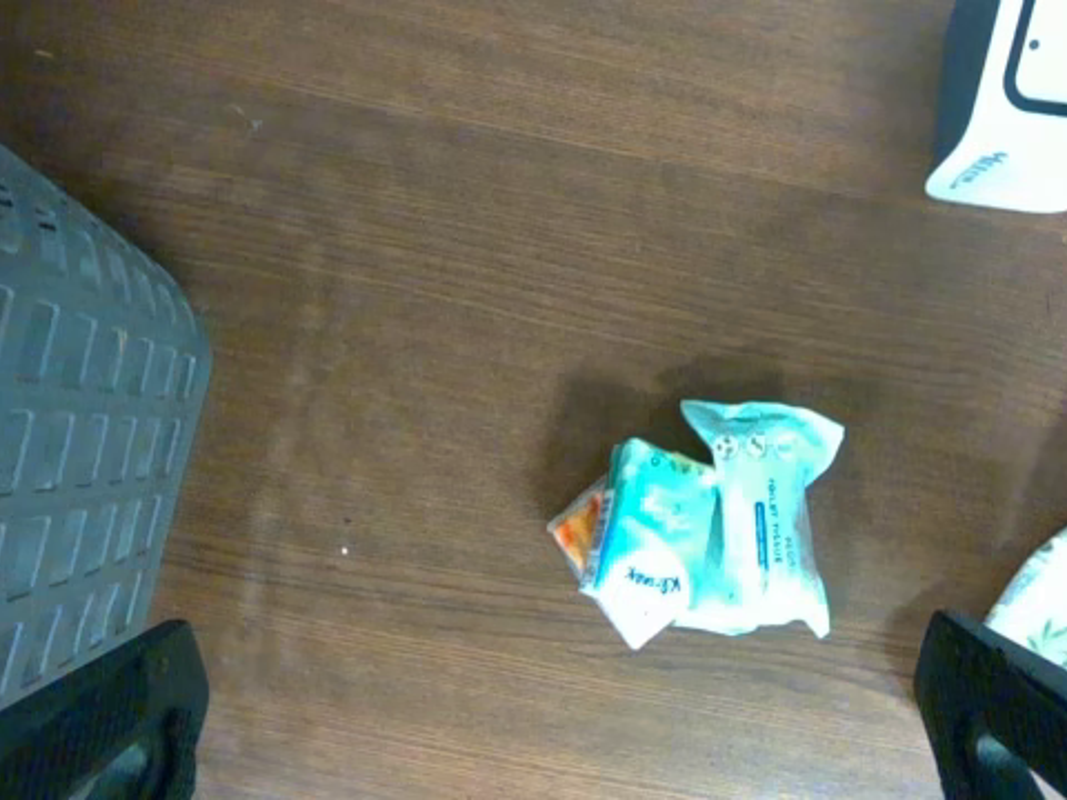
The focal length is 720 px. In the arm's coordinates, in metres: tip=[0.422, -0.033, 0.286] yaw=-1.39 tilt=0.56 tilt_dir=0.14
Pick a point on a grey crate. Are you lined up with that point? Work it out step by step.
Grey crate: pixel (34, 347)
Where the gripper would land: (550, 524)
Offset right in the picture ≈ -0.166 m
Offset up in the picture ≈ 0.063 m
Picture right, in the arm's axes = (cos(yaw), sin(yaw)) = (cos(-1.39), sin(-1.39)) = (0.180, -0.984)
Picture up, in the arm's axes = (-sin(yaw), cos(yaw)) = (0.984, 0.180)
Move = offset right × picture right + offset up × picture up = -0.166 × (0.180, -0.984) + 0.063 × (0.984, 0.180) = (0.032, 0.175) m
Target = tip + move = (0.422, -0.033) + (0.032, 0.175) = (0.454, 0.142) m
Distance to move = √(0.032² + 0.175²) = 0.178 m
Lined up (within 0.02 m)? 0.178 ≥ 0.02, so no
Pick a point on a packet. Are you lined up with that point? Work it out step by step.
Packet: pixel (774, 443)
Where the gripper would land: (550, 524)
Offset right in the picture ≈ 0.108 m
Offset up in the picture ≈ 0.041 m
Picture right, in the arm's axes = (cos(yaw), sin(yaw)) = (cos(-1.39), sin(-1.39)) = (0.180, -0.984)
Picture up, in the arm's axes = (-sin(yaw), cos(yaw)) = (0.984, 0.180)
Move = offset right × picture right + offset up × picture up = 0.108 × (0.180, -0.984) + 0.041 × (0.984, 0.180) = (0.060, -0.099) m
Target = tip + move = (0.422, -0.033) + (0.060, -0.099) = (0.482, -0.132) m
Distance to move = √(0.060² + (-0.099)²) = 0.116 m
Lined up (within 0.02 m)? 0.116 ≥ 0.02, so no
